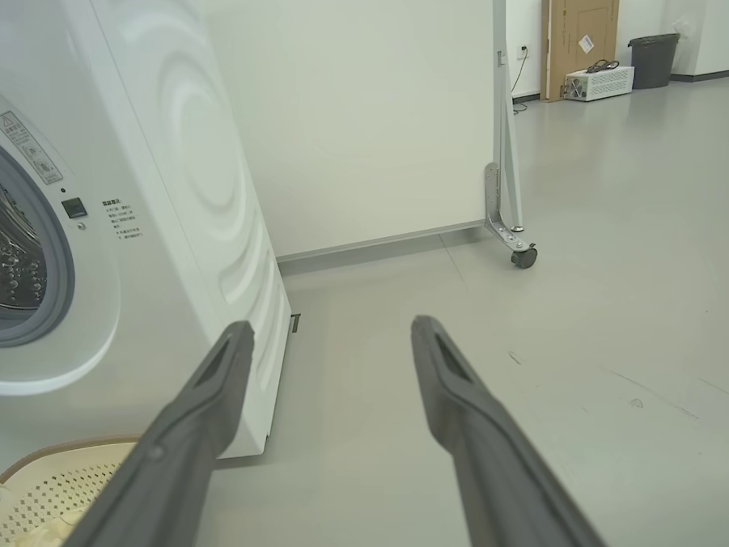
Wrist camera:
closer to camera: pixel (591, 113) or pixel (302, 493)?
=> pixel (302, 493)
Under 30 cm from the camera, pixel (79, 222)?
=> No.
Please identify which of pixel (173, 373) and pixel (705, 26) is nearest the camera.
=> pixel (173, 373)
